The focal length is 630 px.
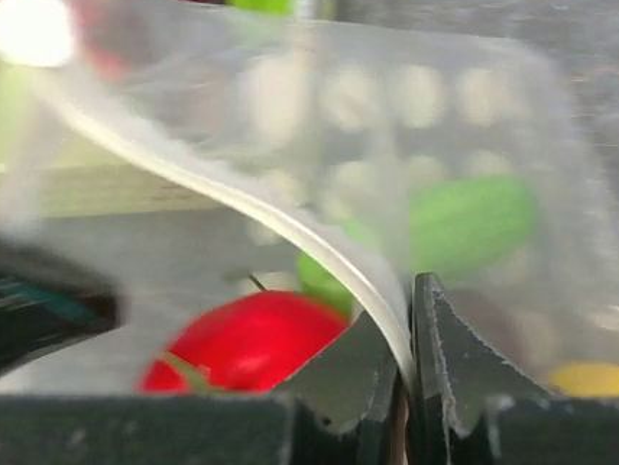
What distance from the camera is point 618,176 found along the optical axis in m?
0.319

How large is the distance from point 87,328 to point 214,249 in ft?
0.580

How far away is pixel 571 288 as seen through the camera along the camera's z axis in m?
0.303

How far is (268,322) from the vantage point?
0.653ft

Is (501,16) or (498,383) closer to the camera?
(498,383)

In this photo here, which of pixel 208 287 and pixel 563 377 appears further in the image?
pixel 208 287

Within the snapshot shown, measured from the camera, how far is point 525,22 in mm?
370

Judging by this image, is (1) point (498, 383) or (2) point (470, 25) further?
(2) point (470, 25)

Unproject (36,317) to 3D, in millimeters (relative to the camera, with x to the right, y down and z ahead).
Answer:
(-77, 24, 196)

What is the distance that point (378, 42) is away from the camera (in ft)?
1.282

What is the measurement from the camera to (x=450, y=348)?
0.094 metres

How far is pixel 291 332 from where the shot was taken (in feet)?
0.645

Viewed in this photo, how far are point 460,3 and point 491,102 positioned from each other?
0.262 feet

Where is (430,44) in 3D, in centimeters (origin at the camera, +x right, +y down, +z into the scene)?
(7.6, -11.8, 38.3)

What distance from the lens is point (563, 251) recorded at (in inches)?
12.28

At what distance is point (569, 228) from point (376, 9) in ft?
0.645

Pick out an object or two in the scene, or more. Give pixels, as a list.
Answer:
- zipper (227, 189)

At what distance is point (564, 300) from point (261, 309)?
0.174 metres
